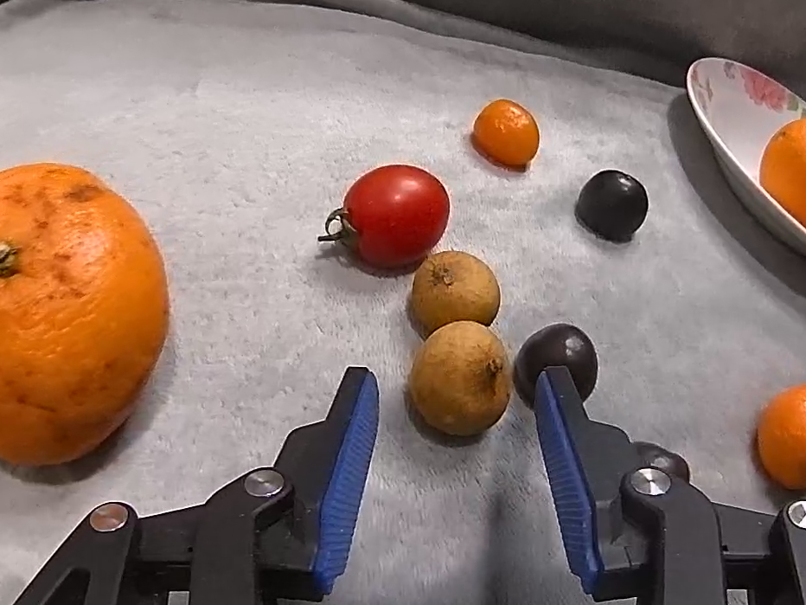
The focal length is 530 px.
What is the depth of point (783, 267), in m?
0.23
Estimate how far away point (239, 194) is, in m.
0.17
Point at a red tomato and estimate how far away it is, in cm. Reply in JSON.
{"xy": [395, 215], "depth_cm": 15.5}
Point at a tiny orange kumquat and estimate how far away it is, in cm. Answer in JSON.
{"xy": [508, 133], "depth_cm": 20.9}
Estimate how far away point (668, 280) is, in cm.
20.1
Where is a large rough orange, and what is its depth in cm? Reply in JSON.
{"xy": [36, 311], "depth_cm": 7.9}
